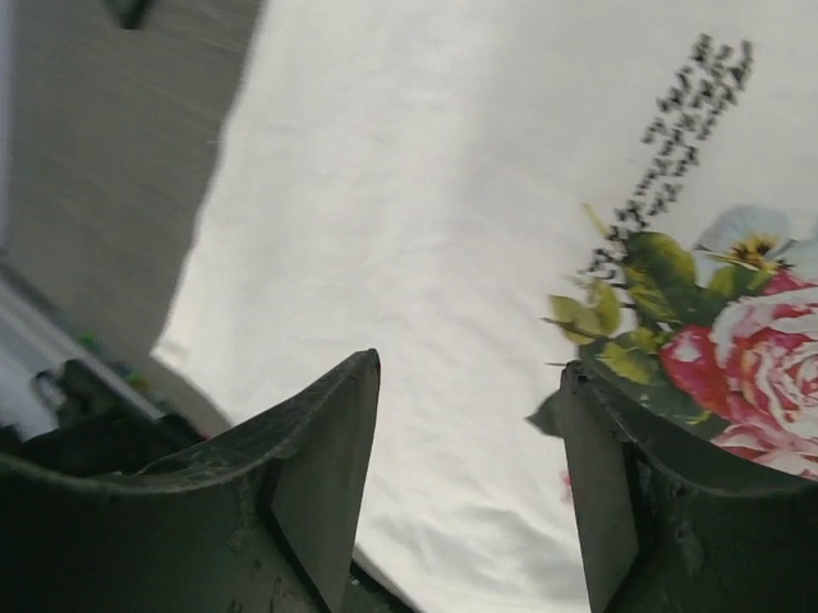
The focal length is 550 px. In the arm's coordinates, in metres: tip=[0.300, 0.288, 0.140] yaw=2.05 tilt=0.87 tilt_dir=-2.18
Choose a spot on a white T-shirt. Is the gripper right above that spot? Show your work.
White T-shirt: at (795, 319)
Spot straight below the gripper: (599, 312)
Gap right in the image ≈ 0.080 m
Gap up in the image ≈ 0.002 m
Image right, in the arm's axes = (cos(yaw), sin(yaw)) = (cos(2.05), sin(2.05)) = (-0.461, 0.887)
Image up, in the arm's axes = (-sin(yaw), cos(yaw)) = (-0.887, -0.461)
Move = gap right × image right + gap up × image up = 0.080 × (-0.461, 0.887) + 0.002 × (-0.887, -0.461) = (-0.039, 0.070) m
New position = tip + move = (0.300, 0.288) + (-0.039, 0.070) = (0.261, 0.358) m
Distance to move = √((-0.039)² + 0.070²) = 0.080 m
Lined up (within 0.02 m)? 0.080 ≥ 0.02, so no
